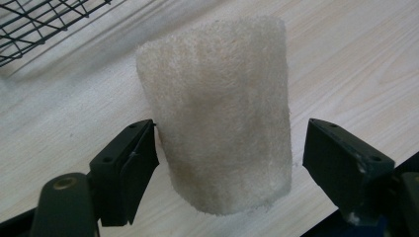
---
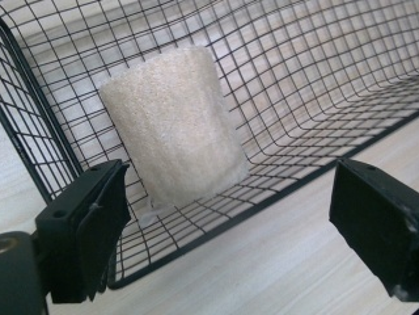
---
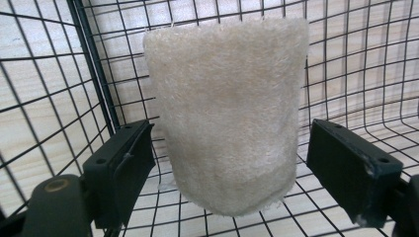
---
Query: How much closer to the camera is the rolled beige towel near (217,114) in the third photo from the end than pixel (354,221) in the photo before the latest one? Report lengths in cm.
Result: 2.2 cm
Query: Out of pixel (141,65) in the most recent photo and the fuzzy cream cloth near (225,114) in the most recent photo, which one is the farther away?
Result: pixel (141,65) in the most recent photo
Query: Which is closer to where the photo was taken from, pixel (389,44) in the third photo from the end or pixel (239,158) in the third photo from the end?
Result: pixel (239,158) in the third photo from the end
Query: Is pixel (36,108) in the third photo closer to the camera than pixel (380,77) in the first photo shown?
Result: yes
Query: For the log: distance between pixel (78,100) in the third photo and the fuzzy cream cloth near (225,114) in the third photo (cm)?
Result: 9.8 cm
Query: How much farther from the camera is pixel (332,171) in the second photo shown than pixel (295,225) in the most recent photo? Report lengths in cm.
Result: 7.0 cm
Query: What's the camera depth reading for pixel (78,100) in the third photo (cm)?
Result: 12.5 cm
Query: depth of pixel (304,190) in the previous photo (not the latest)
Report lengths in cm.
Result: 23.5 cm
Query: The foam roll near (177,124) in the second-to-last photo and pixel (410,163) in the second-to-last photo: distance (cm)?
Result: 24.4 cm
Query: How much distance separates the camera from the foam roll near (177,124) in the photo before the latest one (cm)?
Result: 14.0 cm
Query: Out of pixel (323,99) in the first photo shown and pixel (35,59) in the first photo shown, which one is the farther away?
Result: pixel (323,99) in the first photo shown
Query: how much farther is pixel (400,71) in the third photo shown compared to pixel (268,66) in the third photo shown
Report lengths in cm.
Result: 7.6 cm
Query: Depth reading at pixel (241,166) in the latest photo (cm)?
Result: 7.9 cm
